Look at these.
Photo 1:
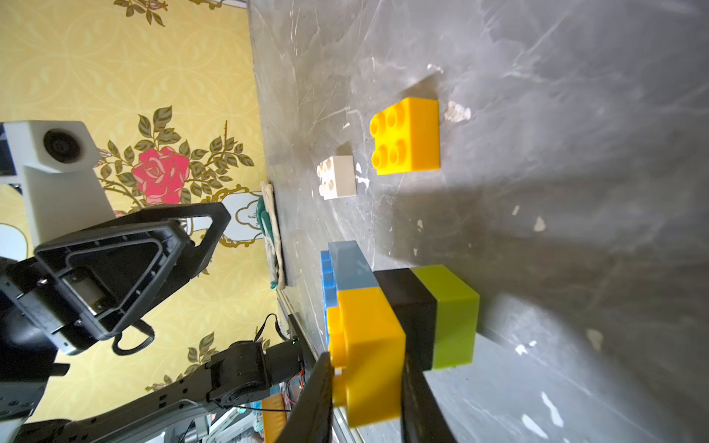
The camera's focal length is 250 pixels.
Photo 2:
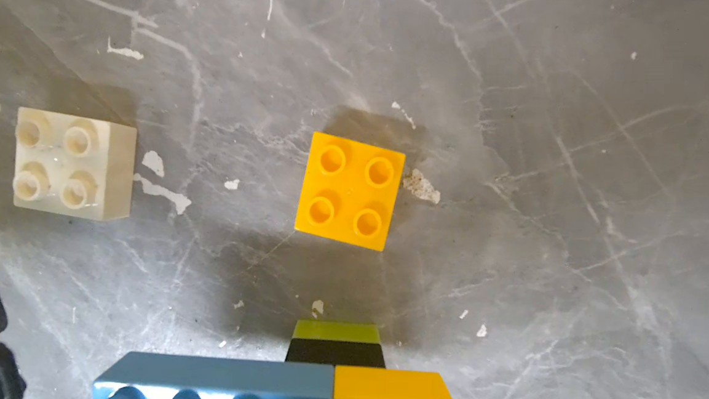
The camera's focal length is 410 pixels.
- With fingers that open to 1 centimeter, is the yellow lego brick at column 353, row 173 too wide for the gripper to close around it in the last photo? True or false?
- True.
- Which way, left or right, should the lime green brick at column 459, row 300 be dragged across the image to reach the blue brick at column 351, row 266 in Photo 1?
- Left.
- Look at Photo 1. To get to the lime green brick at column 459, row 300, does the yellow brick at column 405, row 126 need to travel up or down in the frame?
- Down.
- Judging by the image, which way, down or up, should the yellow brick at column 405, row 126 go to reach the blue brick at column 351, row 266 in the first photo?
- Down.
